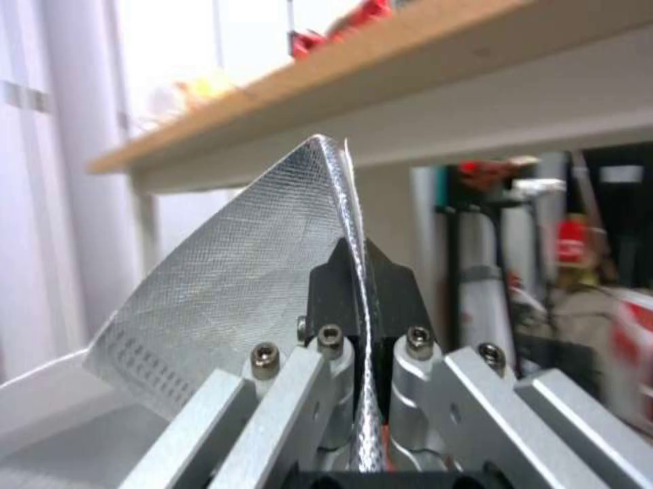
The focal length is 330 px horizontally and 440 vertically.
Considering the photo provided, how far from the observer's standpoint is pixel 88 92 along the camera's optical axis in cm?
103.0

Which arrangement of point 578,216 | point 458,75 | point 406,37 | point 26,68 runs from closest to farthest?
1. point 406,37
2. point 458,75
3. point 26,68
4. point 578,216

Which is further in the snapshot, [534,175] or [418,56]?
[534,175]

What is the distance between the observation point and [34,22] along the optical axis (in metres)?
0.887

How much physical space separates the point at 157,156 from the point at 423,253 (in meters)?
0.774

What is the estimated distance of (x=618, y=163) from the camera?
83.20 inches

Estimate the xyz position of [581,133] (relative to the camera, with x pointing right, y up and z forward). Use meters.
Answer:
(0.166, 0.057, 0.217)

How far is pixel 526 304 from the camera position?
3.745ft

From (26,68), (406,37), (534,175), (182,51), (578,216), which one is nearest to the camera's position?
(406,37)

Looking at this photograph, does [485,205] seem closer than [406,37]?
No

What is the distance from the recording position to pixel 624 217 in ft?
6.998

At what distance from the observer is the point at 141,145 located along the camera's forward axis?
521 millimetres

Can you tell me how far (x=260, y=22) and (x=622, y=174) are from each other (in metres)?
2.318

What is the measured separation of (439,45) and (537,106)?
0.283 ft

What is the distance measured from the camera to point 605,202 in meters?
2.193

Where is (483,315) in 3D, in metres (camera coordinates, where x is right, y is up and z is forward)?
(0.503, -0.166, 1.079)

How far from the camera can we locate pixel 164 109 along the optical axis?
514 millimetres

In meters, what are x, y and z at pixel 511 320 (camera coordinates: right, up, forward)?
(0.560, -0.167, 1.016)

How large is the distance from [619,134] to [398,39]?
15.3 centimetres

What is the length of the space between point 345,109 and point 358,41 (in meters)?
0.087

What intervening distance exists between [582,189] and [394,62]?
267.0 cm

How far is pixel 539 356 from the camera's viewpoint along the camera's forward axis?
1.255 metres

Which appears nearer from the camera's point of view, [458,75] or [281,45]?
[458,75]
